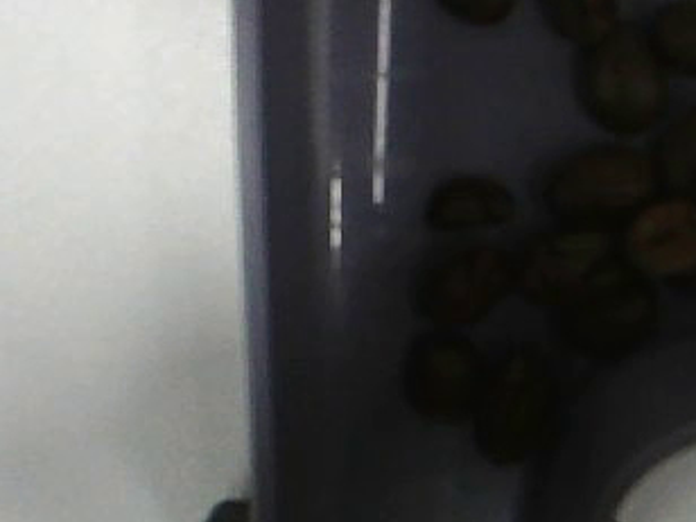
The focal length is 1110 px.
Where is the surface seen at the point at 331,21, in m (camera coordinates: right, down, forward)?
(-0.002, -0.022, 0.106)

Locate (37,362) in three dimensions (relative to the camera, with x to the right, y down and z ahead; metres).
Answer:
(-0.032, 0.011, 0.118)

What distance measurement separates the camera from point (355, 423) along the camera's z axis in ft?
0.368

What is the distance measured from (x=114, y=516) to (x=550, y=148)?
61 millimetres

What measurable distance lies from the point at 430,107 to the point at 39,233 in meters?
0.041

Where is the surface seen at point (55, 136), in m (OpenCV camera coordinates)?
(-0.028, -0.012, 0.111)

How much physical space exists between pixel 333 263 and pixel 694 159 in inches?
1.43

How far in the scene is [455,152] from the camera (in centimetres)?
10.7

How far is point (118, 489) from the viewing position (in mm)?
121

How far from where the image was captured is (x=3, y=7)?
10.8cm

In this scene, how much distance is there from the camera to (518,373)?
0.109 metres

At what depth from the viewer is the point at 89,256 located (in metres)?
0.114

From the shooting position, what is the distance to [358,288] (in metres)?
0.110

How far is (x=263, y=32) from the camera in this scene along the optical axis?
0.106 meters

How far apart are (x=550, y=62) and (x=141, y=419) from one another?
5.6cm

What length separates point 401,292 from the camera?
0.361 feet

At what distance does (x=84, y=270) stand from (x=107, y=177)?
0.40 inches
